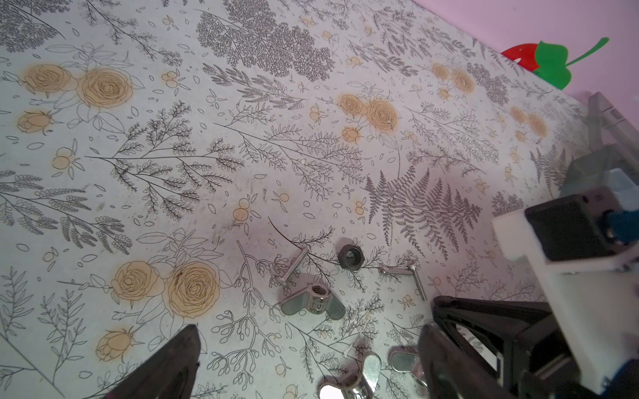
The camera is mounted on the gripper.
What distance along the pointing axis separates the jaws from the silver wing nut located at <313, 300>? 6.5 cm.
